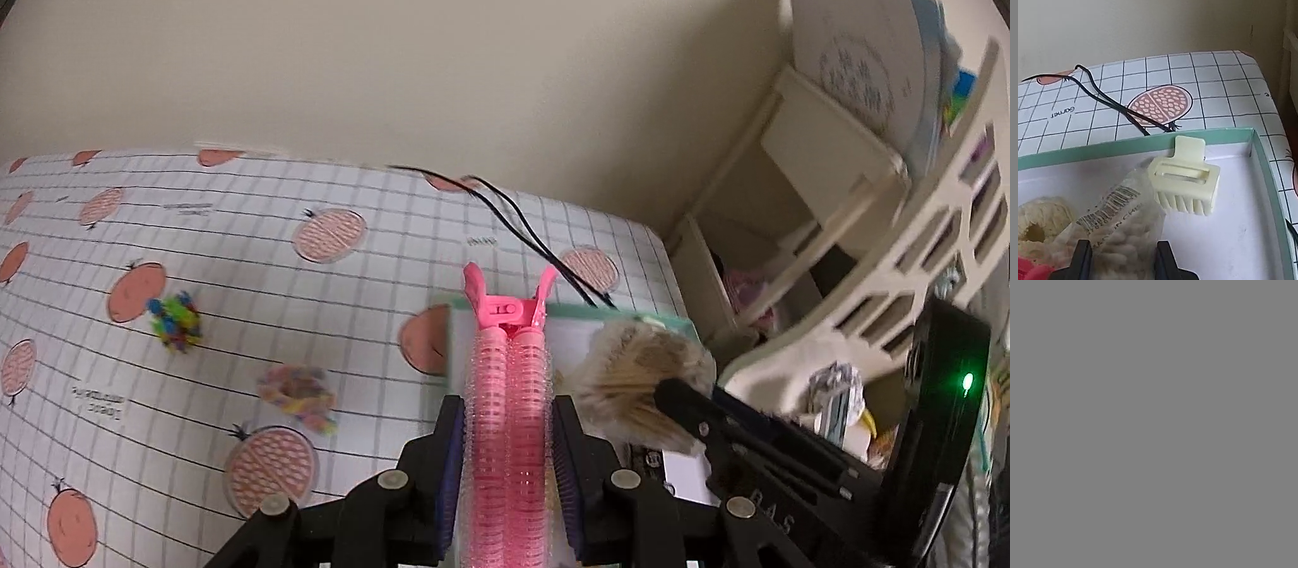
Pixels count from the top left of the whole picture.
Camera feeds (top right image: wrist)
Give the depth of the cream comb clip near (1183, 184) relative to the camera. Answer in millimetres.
178 mm.

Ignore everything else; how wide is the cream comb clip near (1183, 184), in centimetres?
5.0 cm.

